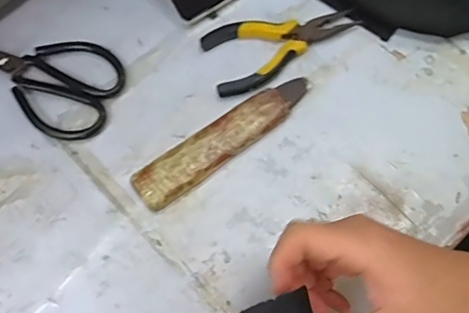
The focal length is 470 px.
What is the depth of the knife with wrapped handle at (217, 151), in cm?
44.0
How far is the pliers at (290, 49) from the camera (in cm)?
46.5
